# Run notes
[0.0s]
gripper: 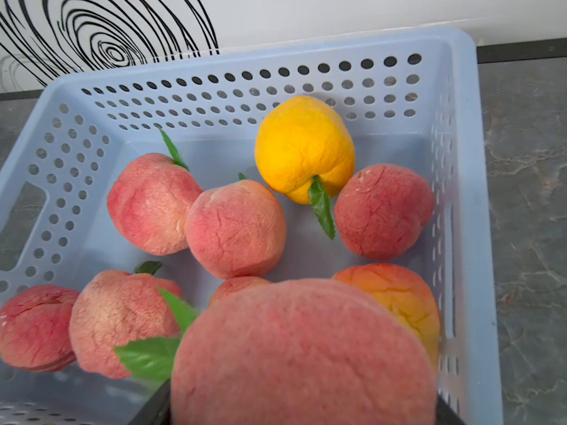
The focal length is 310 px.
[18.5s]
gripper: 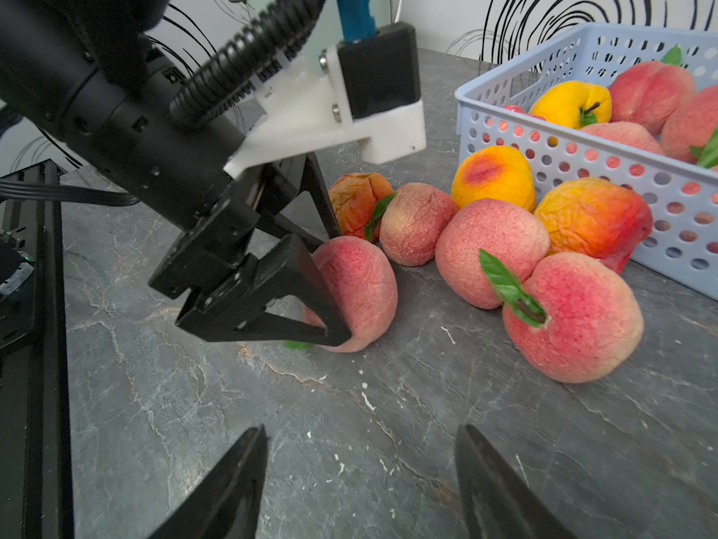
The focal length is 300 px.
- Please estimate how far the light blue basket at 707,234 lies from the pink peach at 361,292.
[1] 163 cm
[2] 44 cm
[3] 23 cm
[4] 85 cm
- 3
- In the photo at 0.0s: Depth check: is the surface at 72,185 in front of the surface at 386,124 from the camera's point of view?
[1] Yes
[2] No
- 2
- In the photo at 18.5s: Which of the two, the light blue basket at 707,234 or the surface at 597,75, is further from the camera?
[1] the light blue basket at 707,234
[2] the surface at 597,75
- 2
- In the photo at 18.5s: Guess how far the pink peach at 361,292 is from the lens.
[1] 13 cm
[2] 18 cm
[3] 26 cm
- 2
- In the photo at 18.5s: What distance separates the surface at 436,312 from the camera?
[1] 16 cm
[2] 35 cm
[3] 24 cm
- 3
